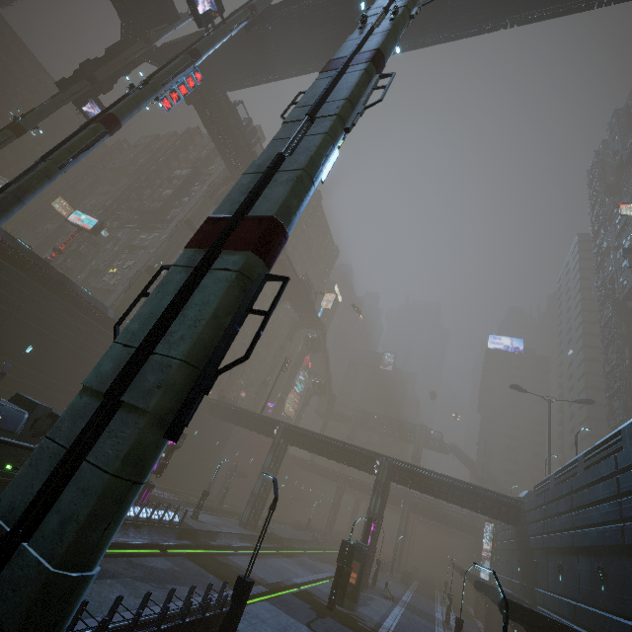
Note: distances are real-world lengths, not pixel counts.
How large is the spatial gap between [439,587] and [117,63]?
9823cm

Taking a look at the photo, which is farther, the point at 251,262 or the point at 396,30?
the point at 396,30

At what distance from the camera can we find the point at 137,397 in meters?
5.10

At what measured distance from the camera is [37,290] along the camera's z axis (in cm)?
2648

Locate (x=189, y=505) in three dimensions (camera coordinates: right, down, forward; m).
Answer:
(-14.31, 21.32, 35.62)

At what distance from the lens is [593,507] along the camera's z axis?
50.9 feet

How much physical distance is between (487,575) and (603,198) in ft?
212

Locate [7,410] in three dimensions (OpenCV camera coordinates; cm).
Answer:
(-1298, 397, 1329)

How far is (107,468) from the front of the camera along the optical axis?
14.9ft

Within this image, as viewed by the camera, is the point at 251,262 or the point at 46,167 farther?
the point at 46,167

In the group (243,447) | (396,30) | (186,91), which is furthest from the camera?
(243,447)

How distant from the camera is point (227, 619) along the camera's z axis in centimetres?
1009

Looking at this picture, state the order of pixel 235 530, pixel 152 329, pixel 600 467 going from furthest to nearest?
pixel 235 530, pixel 600 467, pixel 152 329

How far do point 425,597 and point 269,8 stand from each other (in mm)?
70224

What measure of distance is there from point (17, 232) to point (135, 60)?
158 ft

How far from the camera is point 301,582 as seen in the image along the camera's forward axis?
1019 inches

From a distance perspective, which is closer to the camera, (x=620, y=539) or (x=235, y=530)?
(x=620, y=539)

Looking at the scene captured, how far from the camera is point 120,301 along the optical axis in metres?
37.5

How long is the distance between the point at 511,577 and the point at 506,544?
363 cm

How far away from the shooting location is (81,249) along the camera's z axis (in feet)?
171

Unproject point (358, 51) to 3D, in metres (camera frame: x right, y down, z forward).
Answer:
(1.59, -9.78, 11.70)

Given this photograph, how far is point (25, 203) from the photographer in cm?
1509

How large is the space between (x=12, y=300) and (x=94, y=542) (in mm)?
30068
